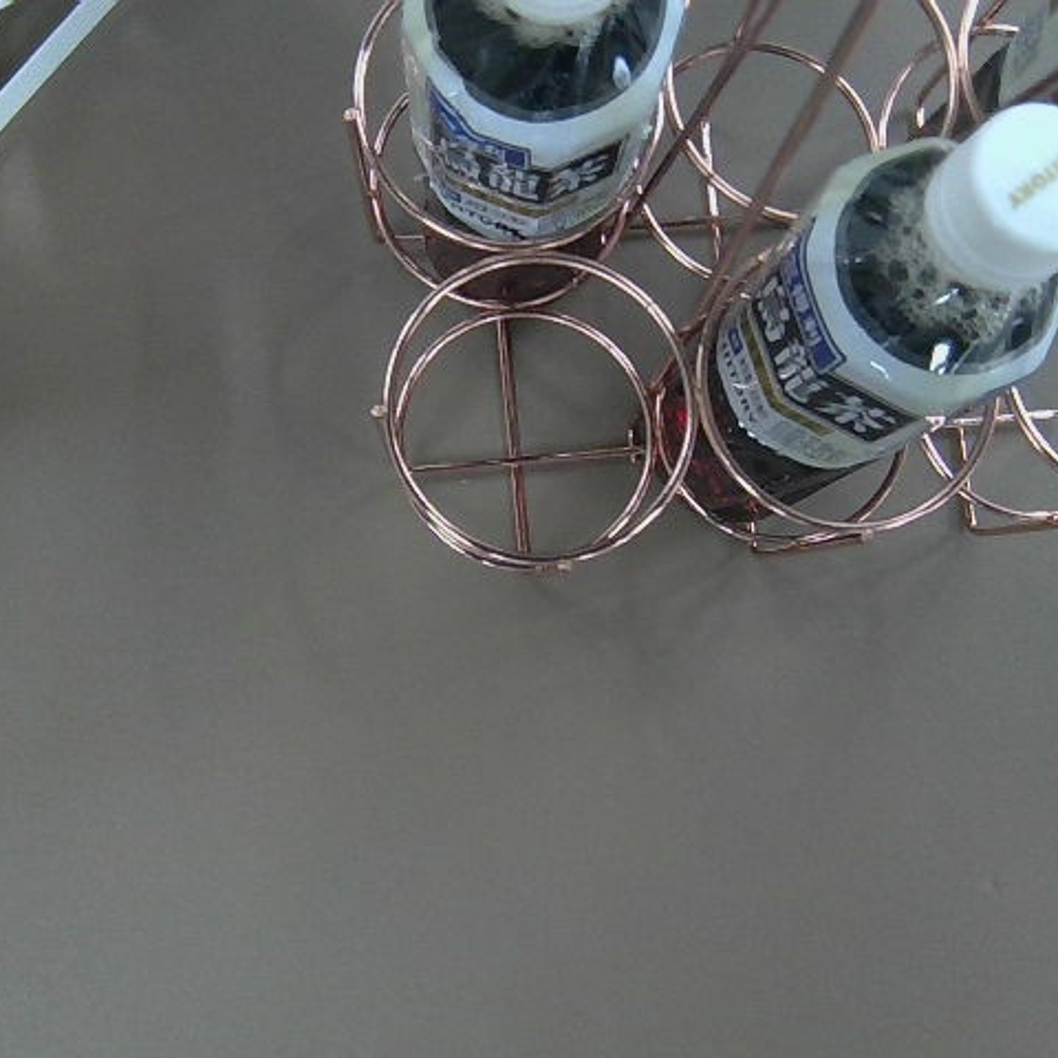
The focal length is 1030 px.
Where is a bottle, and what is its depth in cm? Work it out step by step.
Pixel: (911, 296)
Opposite edges: (840, 168), (973, 404)
Apparent size = √((973 - 840)² + (404 - 168)²) = 271 px
True size ≈ 6.0 cm
Depth = focal length · true size / apparent size = 1030 · 6.0 / 271 = 22.8 cm
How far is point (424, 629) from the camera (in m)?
0.390
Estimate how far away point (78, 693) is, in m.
0.382
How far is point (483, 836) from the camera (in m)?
0.385
